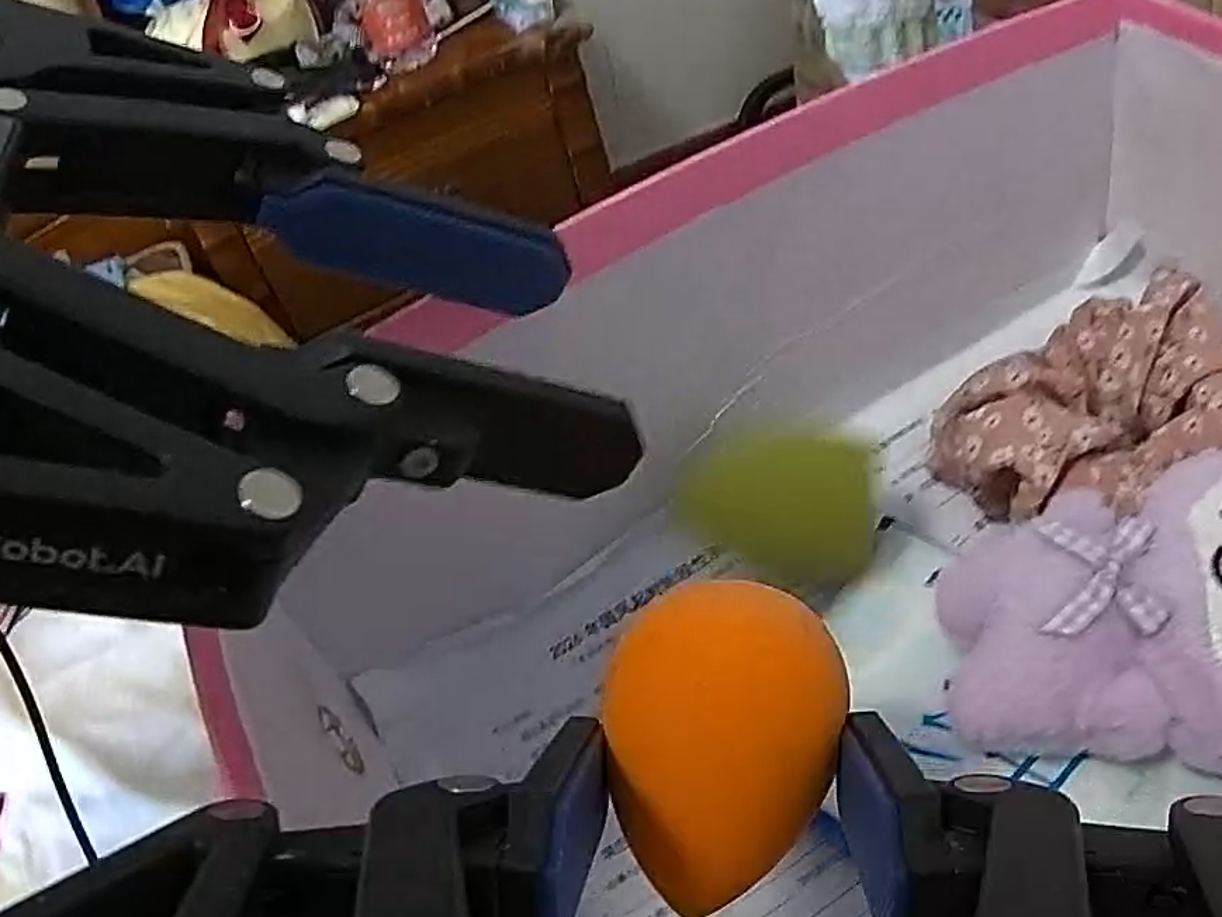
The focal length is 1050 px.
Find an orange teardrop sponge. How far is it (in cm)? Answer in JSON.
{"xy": [729, 689], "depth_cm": 13.6}
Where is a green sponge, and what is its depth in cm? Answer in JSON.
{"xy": [783, 499], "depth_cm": 25.5}
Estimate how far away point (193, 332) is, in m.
0.118
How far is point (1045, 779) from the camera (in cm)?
22.0
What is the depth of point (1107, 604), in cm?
20.9
